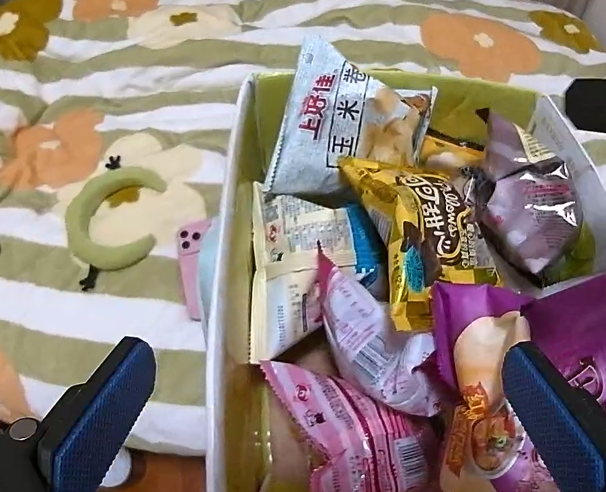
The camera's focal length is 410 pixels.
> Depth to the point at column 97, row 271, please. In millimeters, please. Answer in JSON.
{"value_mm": 562}
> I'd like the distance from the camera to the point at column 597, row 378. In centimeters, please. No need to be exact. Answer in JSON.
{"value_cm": 13}
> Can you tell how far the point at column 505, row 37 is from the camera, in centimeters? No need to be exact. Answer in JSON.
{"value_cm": 81}
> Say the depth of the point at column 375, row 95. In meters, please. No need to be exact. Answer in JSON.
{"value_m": 0.24}
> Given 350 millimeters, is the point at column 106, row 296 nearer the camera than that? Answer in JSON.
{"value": false}
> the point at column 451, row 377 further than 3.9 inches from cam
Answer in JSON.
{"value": true}
